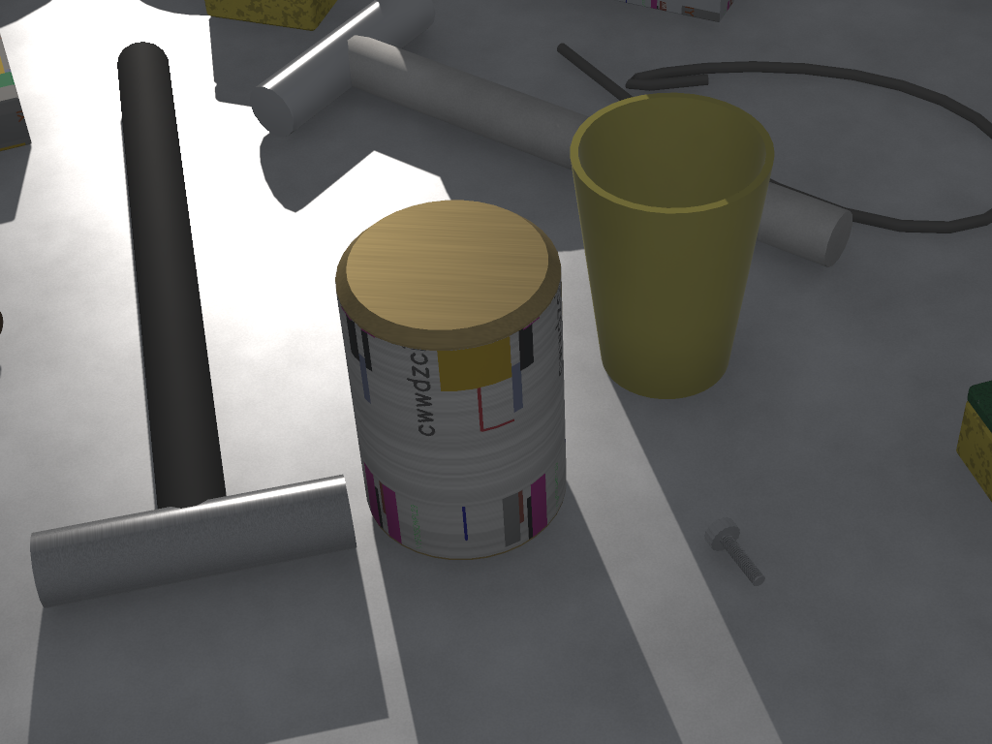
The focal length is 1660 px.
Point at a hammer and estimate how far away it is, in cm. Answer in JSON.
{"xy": [178, 405], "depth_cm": 62.1}
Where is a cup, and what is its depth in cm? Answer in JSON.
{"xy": [669, 255], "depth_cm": 58.6}
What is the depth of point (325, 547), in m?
0.585
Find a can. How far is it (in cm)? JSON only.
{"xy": [456, 376], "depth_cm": 52.6}
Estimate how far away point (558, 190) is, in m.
0.747
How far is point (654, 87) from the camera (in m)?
0.797
